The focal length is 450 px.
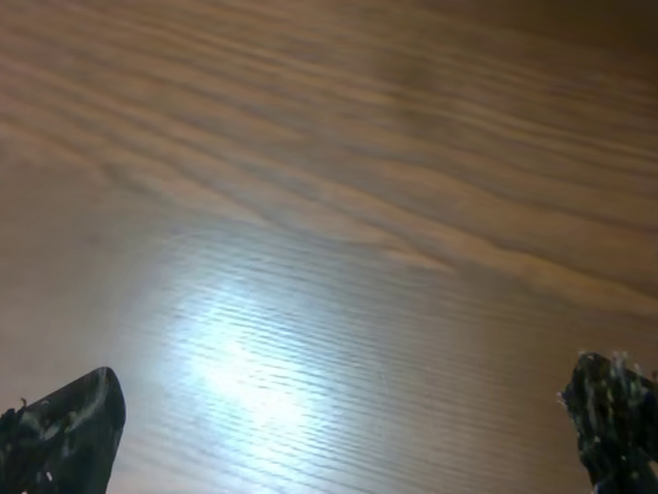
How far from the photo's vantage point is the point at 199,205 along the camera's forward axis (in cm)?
25.0

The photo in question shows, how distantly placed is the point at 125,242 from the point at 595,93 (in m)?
0.27

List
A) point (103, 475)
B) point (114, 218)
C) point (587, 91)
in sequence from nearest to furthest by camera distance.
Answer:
1. point (103, 475)
2. point (587, 91)
3. point (114, 218)

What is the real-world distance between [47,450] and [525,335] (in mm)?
239

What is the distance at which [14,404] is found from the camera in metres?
0.29

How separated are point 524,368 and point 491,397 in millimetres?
26

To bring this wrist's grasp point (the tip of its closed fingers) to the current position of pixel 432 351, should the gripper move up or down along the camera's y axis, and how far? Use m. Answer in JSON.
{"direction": "down", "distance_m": 0.027}

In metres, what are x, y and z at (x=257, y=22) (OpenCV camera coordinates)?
(-0.037, -0.116, 0.228)

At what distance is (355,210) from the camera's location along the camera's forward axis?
24.5 cm

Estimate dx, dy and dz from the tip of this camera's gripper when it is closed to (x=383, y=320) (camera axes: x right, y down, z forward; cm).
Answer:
(3.1, 0.8, 16.2)

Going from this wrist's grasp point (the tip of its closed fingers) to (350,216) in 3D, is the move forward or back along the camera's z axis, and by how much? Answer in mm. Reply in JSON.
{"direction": "forward", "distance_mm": 150}

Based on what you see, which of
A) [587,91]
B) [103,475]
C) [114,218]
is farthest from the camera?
[114,218]

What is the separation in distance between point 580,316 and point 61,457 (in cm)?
25.3

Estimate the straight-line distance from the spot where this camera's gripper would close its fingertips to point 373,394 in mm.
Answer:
182

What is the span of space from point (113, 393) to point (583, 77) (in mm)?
246

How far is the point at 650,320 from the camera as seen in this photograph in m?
0.24

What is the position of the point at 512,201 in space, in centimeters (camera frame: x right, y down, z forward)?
(9.8, -2.5, 23.7)

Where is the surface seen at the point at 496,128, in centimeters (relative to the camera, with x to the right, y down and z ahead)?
(8.8, -6.2, 23.0)

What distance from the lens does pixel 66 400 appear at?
7.9cm

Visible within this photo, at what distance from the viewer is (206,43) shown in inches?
9.14

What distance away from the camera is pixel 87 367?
27.8cm

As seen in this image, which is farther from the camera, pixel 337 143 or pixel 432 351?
pixel 432 351

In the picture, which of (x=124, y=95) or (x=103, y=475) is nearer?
(x=103, y=475)

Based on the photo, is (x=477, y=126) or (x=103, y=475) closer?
(x=103, y=475)

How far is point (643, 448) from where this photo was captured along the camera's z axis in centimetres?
7.4

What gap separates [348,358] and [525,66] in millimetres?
185

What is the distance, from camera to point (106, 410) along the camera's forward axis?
9.1 centimetres
